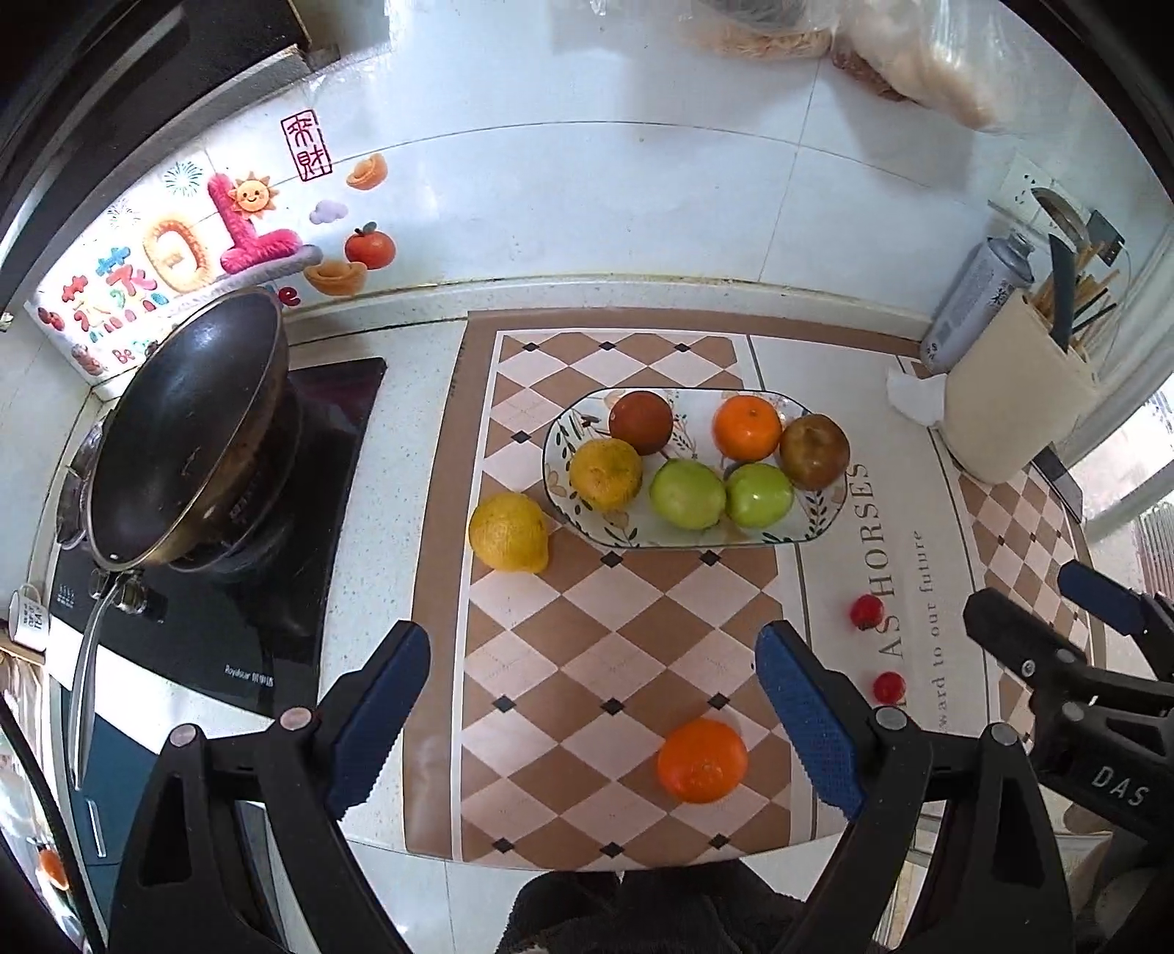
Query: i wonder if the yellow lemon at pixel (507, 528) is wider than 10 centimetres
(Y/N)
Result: N.
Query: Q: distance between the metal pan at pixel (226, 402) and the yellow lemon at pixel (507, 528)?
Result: Approximately 37.4 centimetres.
